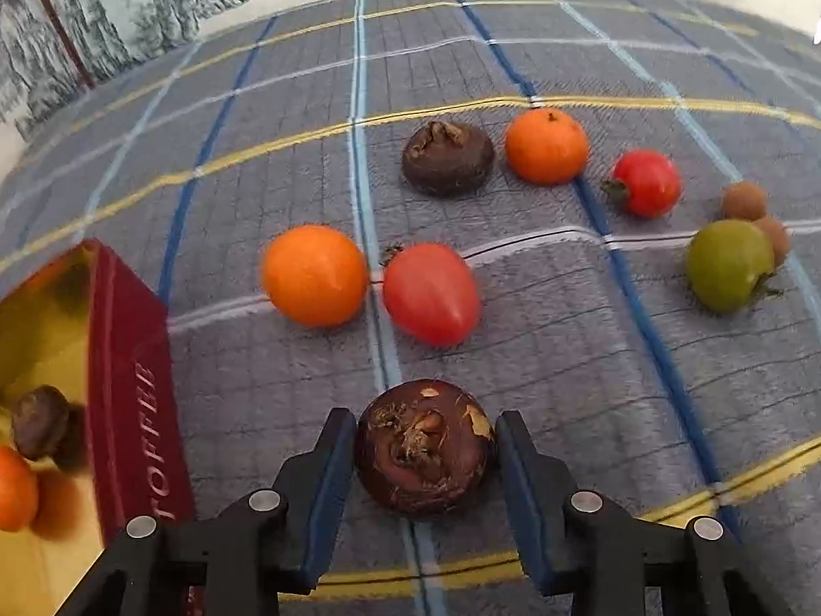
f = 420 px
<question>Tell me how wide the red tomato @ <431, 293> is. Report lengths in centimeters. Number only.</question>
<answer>2.9</answer>
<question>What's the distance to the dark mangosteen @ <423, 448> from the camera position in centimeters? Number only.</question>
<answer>10.6</answer>
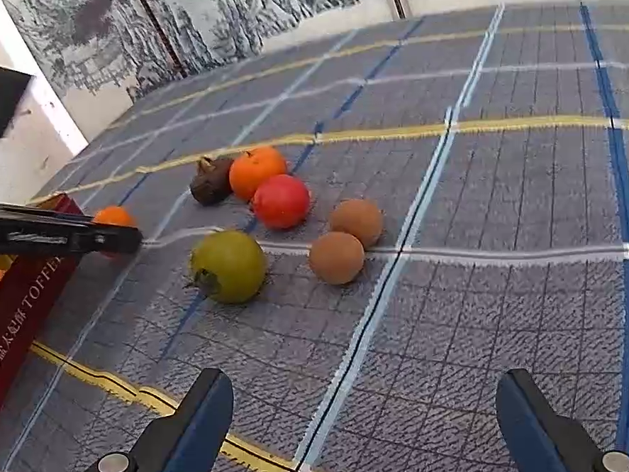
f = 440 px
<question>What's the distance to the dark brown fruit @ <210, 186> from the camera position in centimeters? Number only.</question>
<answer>29.0</answer>
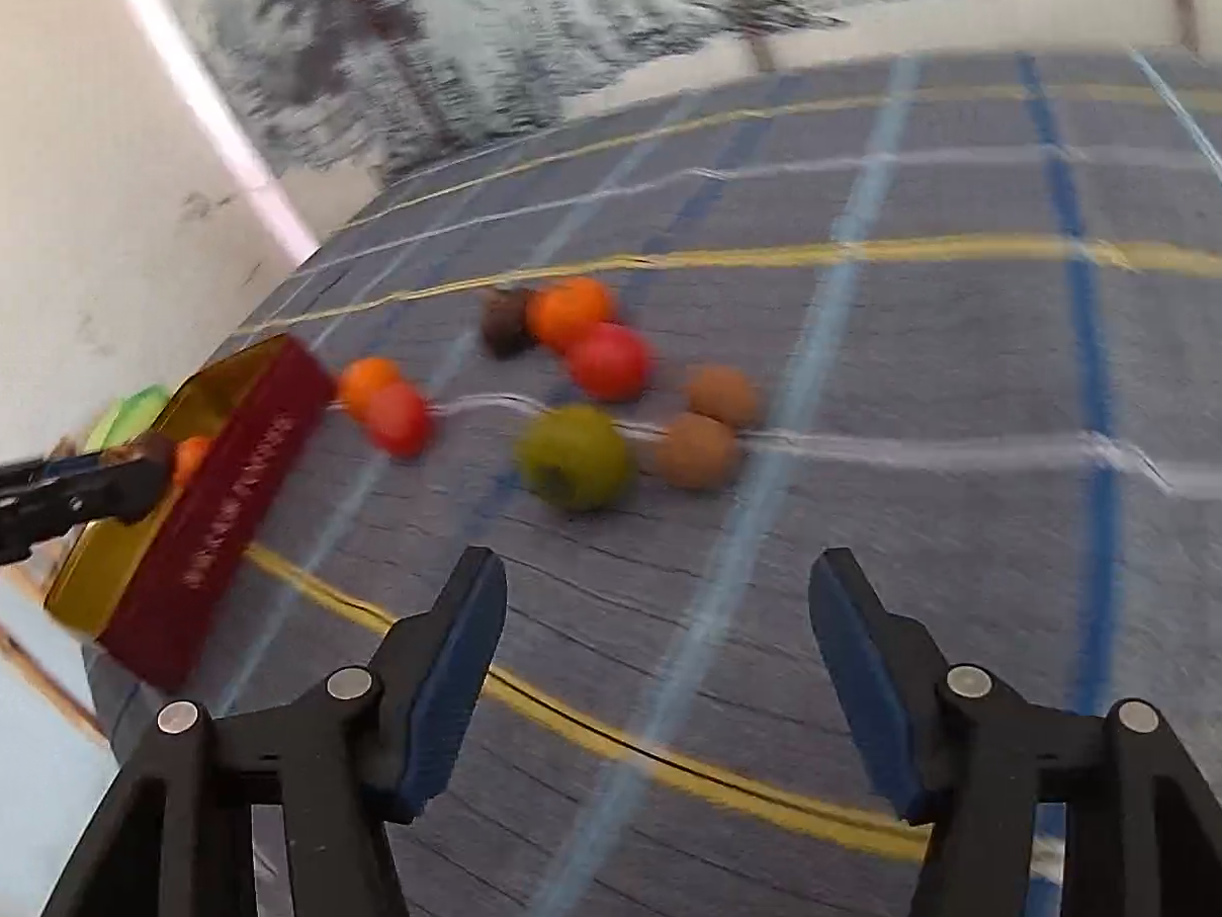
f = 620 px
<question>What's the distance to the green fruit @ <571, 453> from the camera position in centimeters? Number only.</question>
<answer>19.6</answer>
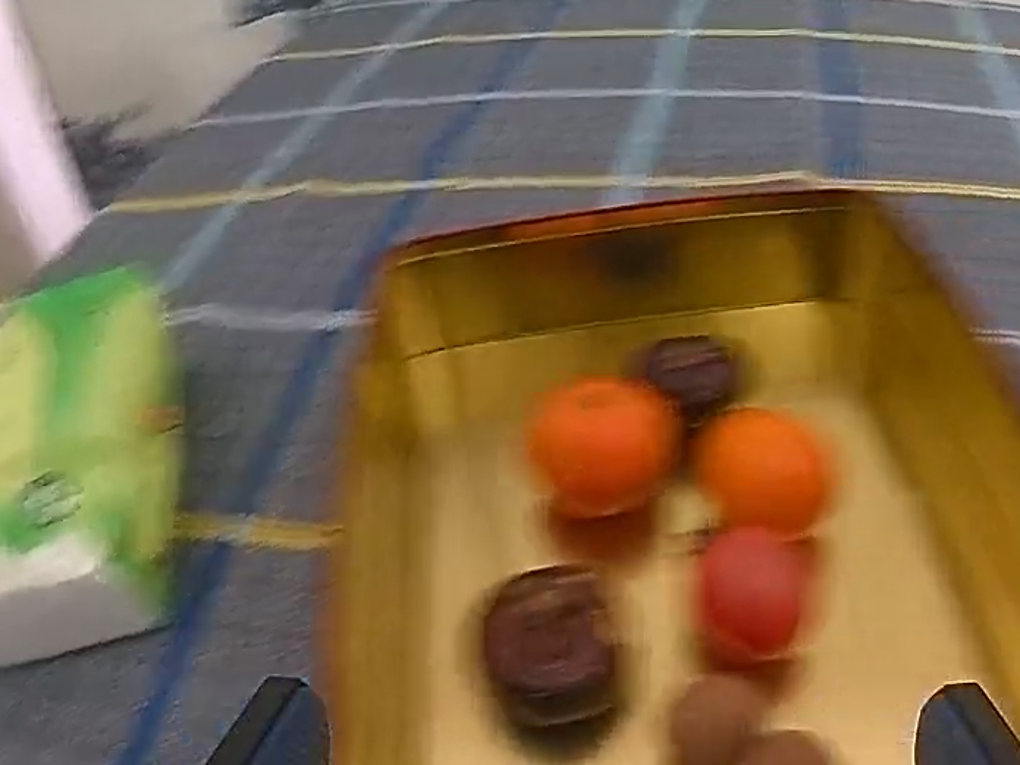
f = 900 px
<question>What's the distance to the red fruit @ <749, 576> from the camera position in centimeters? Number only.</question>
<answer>21.4</answer>
